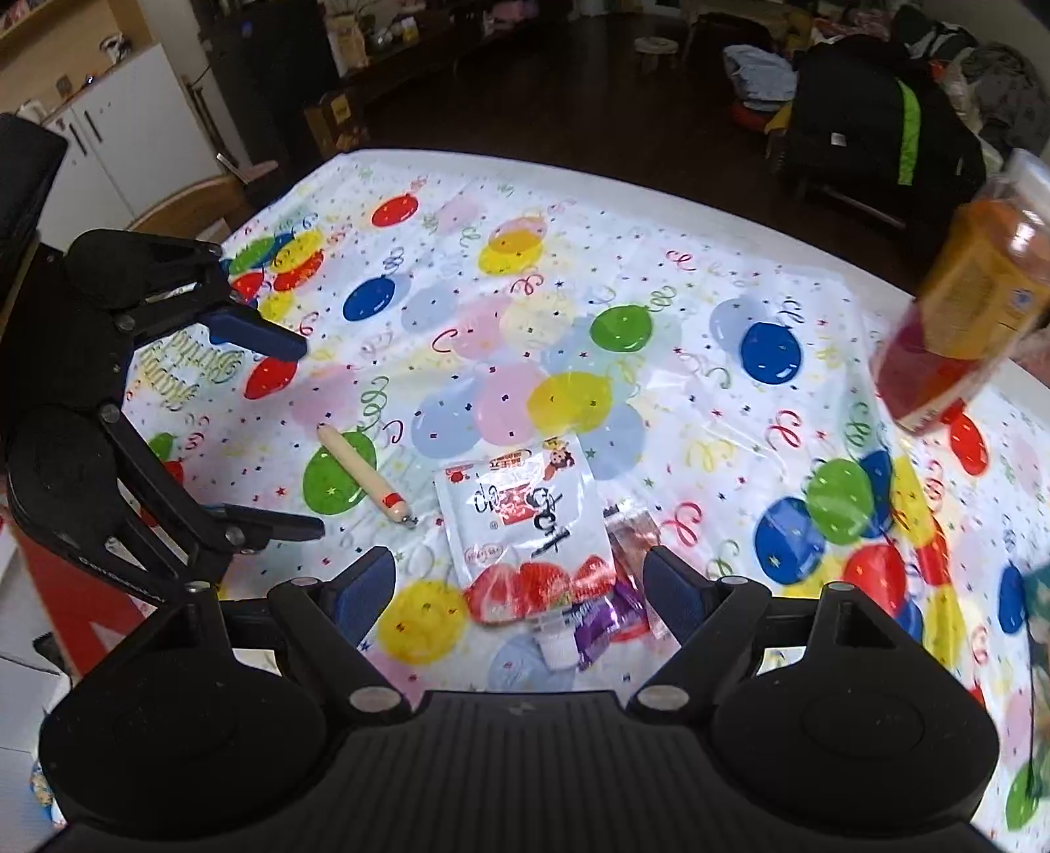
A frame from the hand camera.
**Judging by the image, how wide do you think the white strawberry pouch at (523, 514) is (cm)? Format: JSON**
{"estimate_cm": 6.8}

